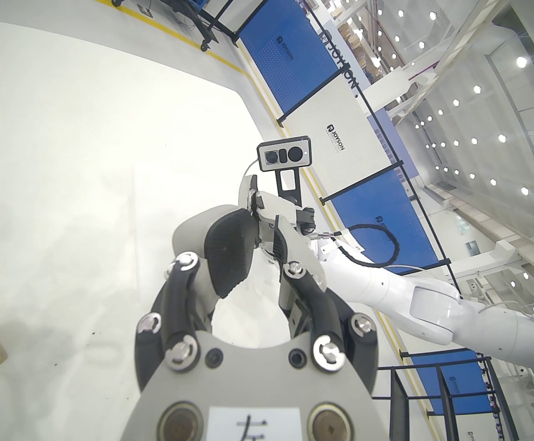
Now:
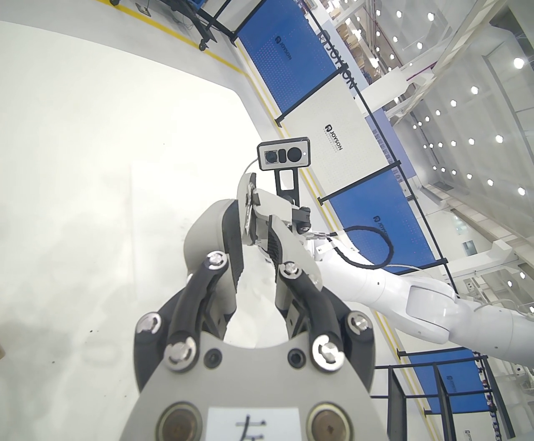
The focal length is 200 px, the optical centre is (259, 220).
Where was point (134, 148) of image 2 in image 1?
[136, 149]
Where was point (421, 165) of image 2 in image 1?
[424, 165]
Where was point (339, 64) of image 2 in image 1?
[341, 64]
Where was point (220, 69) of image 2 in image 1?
[221, 70]
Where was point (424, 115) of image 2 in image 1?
[426, 115]
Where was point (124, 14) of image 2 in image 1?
[125, 15]
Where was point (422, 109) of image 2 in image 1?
[424, 108]
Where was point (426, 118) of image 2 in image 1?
[429, 118]
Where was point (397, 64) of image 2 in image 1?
[399, 63]
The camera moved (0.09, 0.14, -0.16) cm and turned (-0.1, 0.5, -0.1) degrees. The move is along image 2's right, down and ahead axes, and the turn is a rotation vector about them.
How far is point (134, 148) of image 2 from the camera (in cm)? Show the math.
In image 1: (136, 149)
Lens distortion: small
With the camera's turn undone = (136, 149) rotated by (0.1, -0.5, 0.1) degrees = (134, 148)
Parallax in x = 134 - 134 = 0 px, too small to triangulate
Estimated depth ~ 29.9 cm
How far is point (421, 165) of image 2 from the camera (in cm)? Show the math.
In image 1: (424, 165)
Lens distortion: too large to triangulate
Estimated depth ~ 585.7 cm
